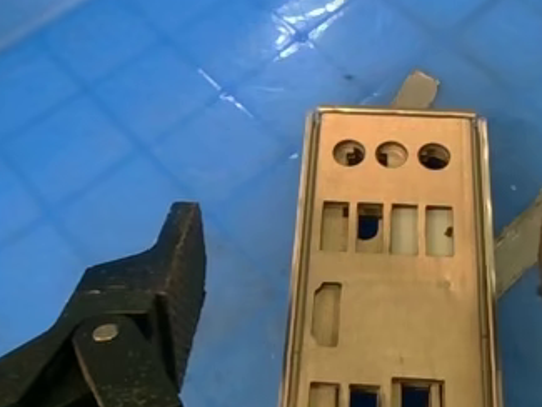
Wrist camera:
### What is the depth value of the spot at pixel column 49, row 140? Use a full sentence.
The spot at pixel column 49, row 140 appears at a camera distance of 0.216 meters.

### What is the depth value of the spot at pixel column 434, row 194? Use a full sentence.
The spot at pixel column 434, row 194 appears at a camera distance of 0.179 meters.

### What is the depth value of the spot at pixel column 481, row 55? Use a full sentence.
The spot at pixel column 481, row 55 appears at a camera distance of 0.220 meters.

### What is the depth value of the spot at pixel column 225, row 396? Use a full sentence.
The spot at pixel column 225, row 396 appears at a camera distance of 0.173 meters.

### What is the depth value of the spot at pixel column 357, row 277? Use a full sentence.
The spot at pixel column 357, row 277 appears at a camera distance of 0.171 meters.

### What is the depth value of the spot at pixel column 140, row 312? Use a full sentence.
The spot at pixel column 140, row 312 appears at a camera distance of 0.123 meters.

